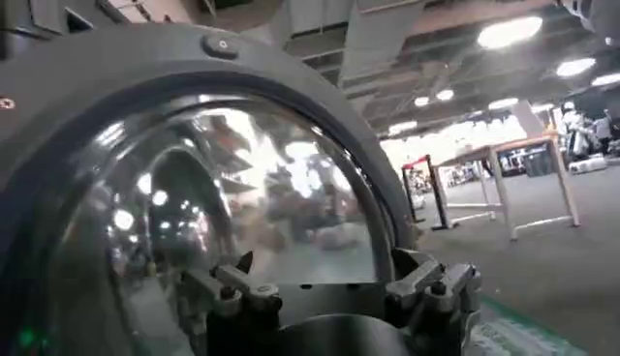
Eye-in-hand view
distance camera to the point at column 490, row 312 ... 1.36 metres
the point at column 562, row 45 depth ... 6.35 metres
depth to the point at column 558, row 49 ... 6.36 metres
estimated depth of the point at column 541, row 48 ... 6.42 metres
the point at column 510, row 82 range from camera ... 6.75 metres
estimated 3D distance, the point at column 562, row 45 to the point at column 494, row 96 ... 1.49 metres
